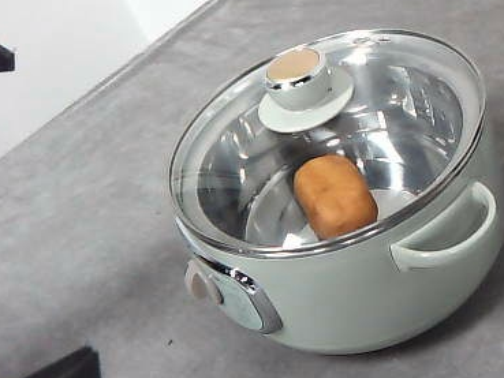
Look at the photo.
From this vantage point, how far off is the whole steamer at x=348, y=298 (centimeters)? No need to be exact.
I'd say 40 cm.
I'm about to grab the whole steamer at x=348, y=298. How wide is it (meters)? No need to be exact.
Best guess: 0.23 m.
